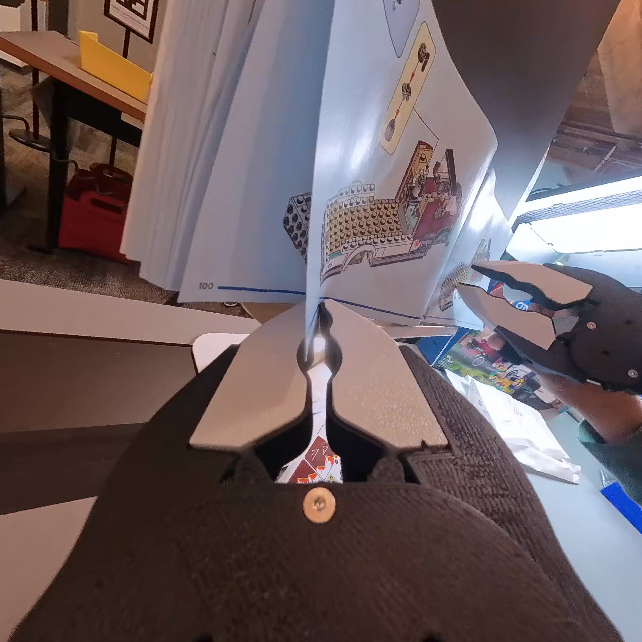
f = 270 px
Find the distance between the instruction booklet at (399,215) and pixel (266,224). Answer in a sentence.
The distance is about 8.6 centimeters.

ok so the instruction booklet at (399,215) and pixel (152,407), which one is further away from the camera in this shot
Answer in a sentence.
It would be pixel (152,407).

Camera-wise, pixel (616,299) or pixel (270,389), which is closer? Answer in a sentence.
The nearer one is pixel (270,389).

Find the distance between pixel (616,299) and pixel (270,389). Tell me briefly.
About 29.2 centimeters apart.

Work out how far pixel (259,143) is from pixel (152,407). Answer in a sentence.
That's roughly 22.5 centimeters.

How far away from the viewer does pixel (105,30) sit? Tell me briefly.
322.9 centimeters from the camera.

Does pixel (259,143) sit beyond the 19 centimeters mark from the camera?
no

